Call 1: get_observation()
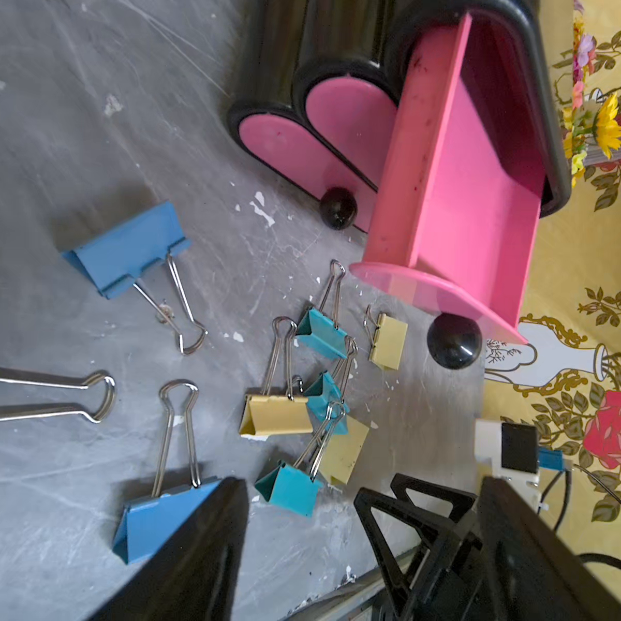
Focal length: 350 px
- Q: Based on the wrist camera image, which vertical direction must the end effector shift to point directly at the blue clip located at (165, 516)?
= down
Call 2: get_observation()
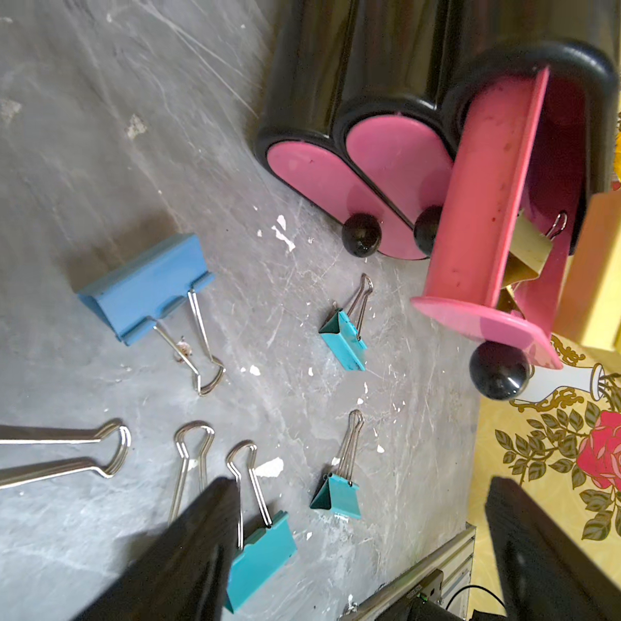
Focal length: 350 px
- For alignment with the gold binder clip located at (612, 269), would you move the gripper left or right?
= right
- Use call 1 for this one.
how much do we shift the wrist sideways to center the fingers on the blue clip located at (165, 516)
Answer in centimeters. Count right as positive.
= -10.1
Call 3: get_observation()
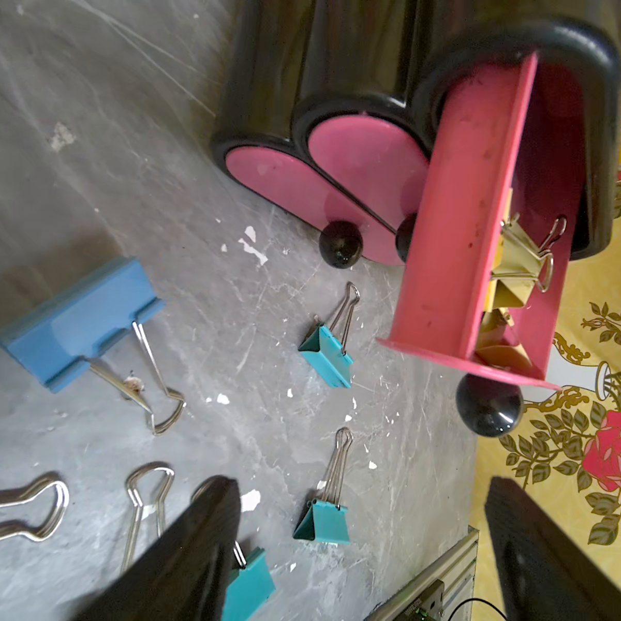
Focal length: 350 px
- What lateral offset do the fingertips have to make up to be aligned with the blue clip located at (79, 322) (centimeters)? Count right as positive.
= -10.7
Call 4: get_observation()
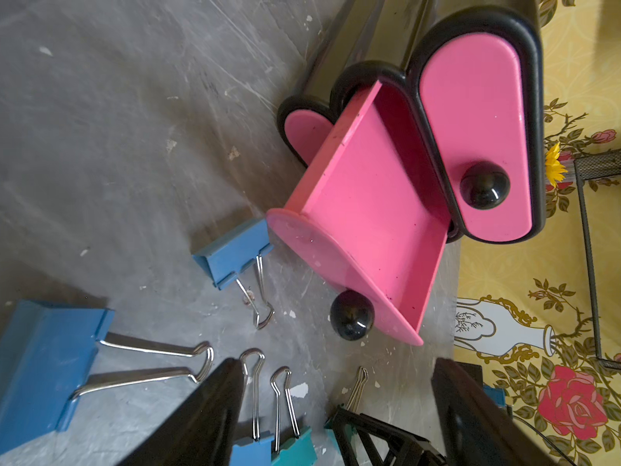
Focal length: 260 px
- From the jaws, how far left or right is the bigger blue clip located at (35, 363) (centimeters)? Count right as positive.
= -11.9
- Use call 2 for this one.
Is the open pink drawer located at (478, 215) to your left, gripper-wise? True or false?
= false
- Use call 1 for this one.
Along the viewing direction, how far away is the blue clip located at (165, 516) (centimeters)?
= 18.2
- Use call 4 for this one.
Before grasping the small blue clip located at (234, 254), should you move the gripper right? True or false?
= false
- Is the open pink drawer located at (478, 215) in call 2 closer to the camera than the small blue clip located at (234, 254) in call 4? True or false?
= true
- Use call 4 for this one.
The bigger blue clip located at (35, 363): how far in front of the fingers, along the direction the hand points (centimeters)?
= 0.7
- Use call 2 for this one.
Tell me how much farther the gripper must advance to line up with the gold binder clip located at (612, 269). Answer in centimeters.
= 5.5
